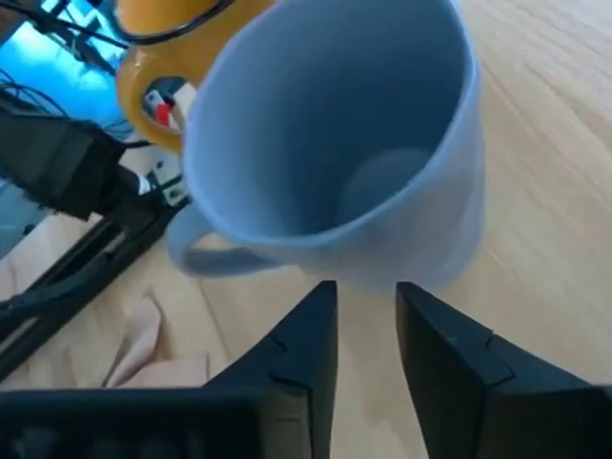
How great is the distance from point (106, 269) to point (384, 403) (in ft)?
1.14

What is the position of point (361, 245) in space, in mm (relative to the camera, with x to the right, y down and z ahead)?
(14, 4, 107)

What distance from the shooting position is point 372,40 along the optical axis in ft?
0.45

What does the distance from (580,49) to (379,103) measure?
3.95 inches

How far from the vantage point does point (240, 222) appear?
12.8cm

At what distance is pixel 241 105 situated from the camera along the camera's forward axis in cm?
14.5

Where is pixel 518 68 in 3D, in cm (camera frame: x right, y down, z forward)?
(10.0, -7.6, 18.8)

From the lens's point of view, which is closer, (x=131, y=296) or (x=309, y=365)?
(x=309, y=365)

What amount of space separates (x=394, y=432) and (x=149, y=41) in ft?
0.94

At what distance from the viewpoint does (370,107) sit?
16.4cm

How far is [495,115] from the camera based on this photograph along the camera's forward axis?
185 millimetres

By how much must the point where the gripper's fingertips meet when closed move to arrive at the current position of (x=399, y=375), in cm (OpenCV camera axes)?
(5.2, 9.2, 20.1)

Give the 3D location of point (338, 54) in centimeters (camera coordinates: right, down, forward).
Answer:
(1.2, -6.1, 14.5)

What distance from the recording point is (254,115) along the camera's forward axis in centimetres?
15.0

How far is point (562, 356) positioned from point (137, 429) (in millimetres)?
151

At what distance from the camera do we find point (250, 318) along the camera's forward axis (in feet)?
1.29

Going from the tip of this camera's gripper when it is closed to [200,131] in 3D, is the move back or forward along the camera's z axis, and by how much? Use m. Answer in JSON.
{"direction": "forward", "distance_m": 0.025}

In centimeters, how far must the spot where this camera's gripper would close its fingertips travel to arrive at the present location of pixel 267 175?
7.1

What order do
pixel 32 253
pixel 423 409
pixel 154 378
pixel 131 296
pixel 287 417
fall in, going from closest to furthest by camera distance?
pixel 287 417 < pixel 423 409 < pixel 154 378 < pixel 131 296 < pixel 32 253

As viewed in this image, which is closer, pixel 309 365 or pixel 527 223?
pixel 309 365

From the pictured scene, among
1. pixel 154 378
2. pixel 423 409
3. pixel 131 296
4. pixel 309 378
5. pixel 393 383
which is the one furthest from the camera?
pixel 131 296

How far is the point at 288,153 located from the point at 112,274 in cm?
40.4

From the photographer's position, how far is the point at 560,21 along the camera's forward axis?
0.608 ft

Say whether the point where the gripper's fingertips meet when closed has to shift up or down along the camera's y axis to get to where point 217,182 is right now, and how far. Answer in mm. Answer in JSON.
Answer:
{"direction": "up", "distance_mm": 33}

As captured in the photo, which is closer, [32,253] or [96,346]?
[96,346]

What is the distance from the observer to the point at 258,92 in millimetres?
147

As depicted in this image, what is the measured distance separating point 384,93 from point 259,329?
0.914 feet
